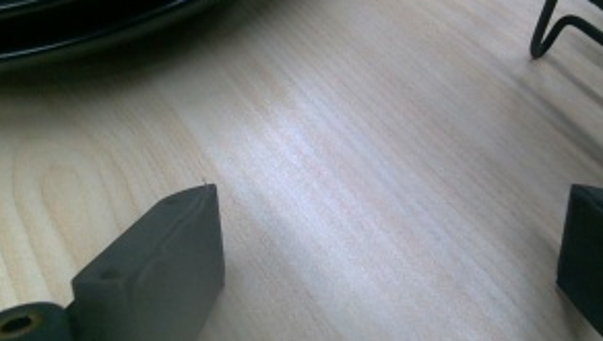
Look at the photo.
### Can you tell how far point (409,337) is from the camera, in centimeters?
9.3 cm

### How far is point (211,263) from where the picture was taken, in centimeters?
8.5 cm

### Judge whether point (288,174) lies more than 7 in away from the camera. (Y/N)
N

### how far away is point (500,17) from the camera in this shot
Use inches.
5.5 in

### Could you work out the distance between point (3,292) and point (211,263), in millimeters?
57 mm

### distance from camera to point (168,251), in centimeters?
6.9 cm

